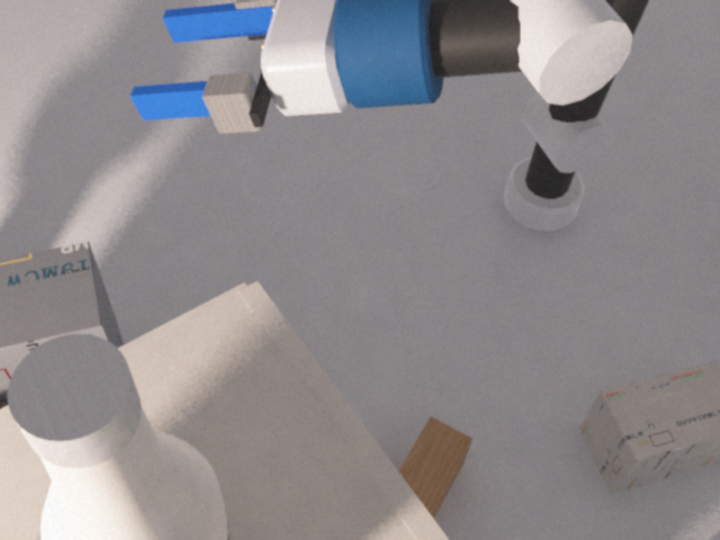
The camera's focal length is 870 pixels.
The distance from the camera to the surface at (x=259, y=207) is 88.6 cm.
Looking at the surface at (x=268, y=536) and the surface at (x=79, y=253), the one further back is the surface at (x=79, y=253).
The camera depth at the surface at (x=178, y=441) is 29.2 cm.
